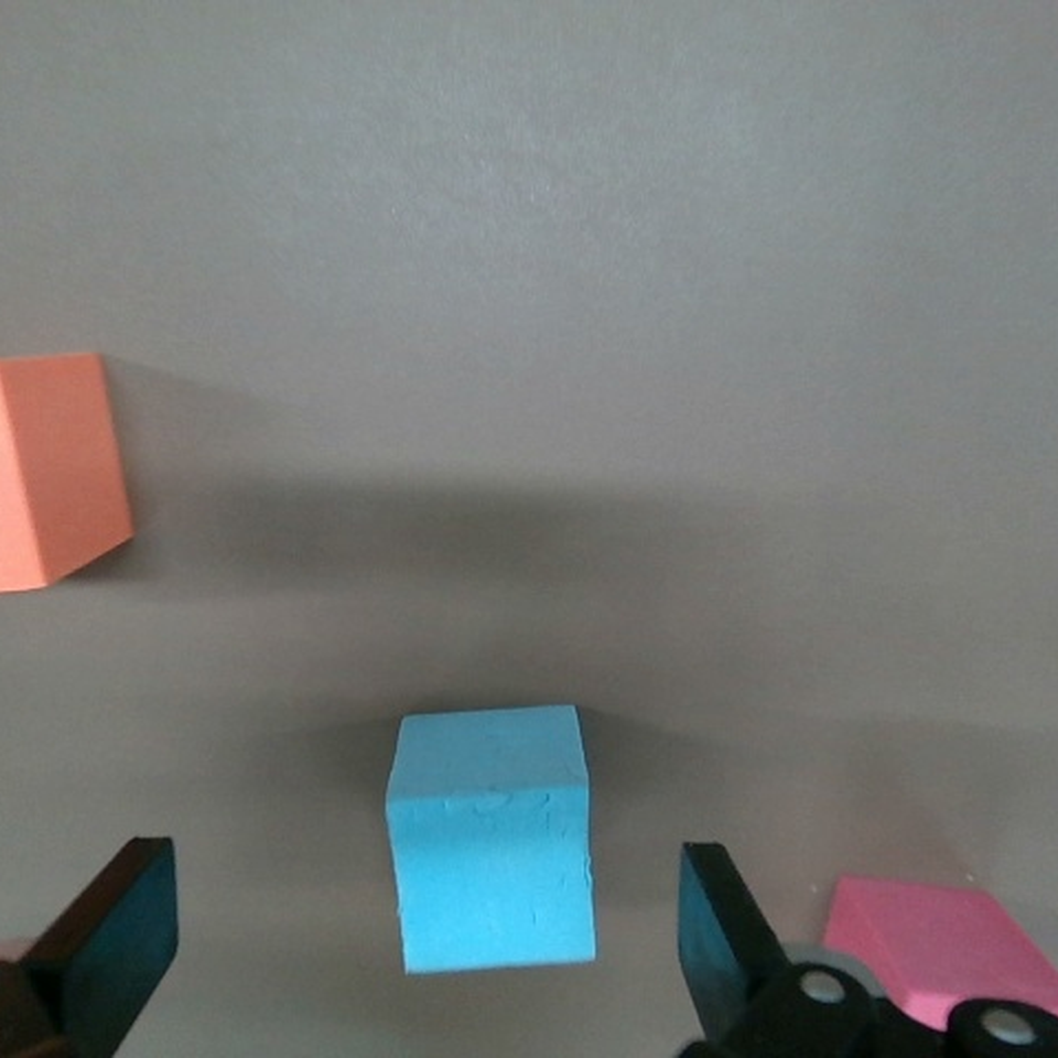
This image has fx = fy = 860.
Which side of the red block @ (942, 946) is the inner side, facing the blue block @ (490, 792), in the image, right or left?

left

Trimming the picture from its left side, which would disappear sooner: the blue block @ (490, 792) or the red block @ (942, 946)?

the blue block

